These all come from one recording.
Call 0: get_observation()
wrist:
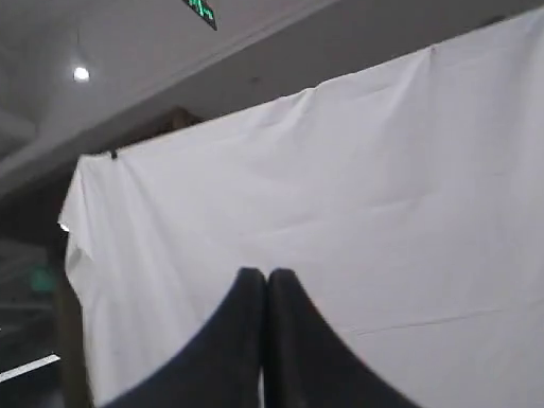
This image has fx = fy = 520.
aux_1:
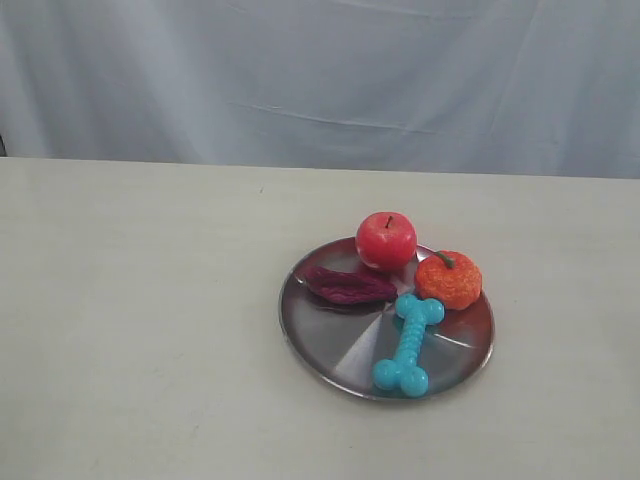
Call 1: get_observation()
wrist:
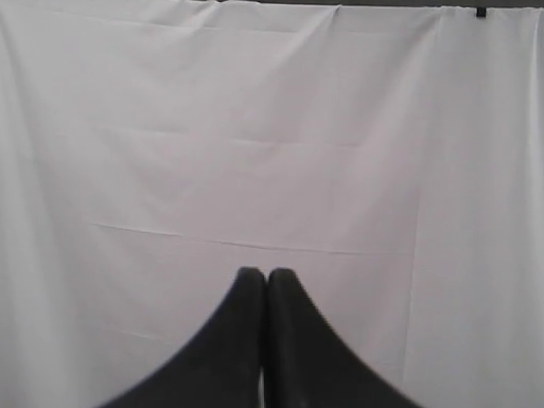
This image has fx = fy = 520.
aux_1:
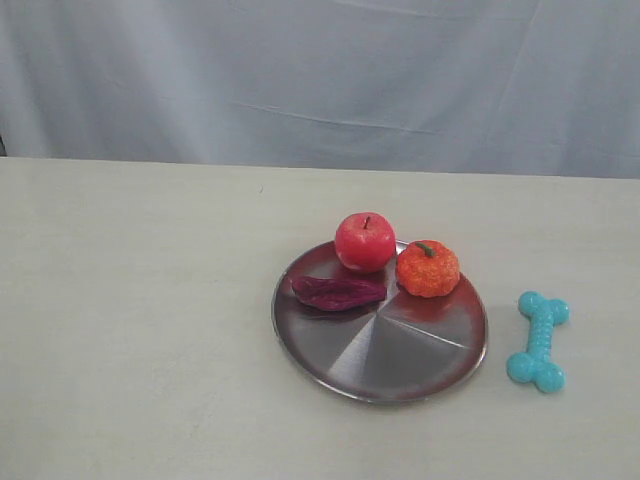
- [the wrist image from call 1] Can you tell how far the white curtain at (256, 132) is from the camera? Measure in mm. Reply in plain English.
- I'd estimate 1074 millimeters.
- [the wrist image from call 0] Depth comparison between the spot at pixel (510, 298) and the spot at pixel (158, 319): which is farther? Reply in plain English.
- The spot at pixel (158, 319), by depth.
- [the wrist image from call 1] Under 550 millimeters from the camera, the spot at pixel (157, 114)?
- no
